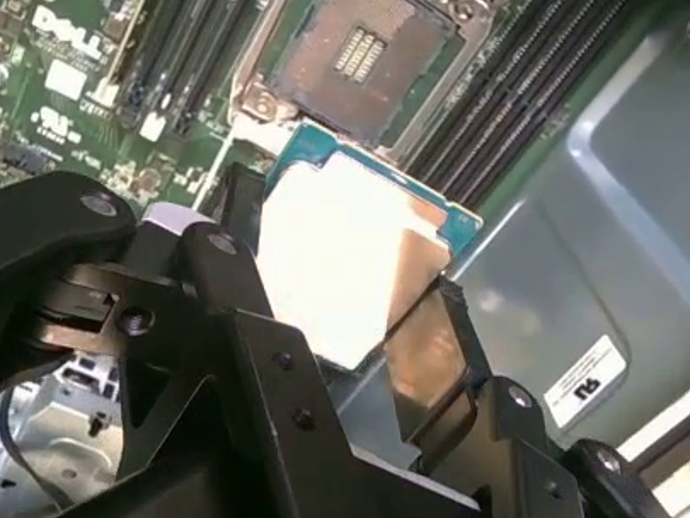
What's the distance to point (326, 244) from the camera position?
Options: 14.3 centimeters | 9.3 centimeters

14.3 centimeters

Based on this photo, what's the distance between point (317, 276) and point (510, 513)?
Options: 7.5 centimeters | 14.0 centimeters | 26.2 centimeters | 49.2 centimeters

7.5 centimeters

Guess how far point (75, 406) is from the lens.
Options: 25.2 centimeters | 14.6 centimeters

25.2 centimeters

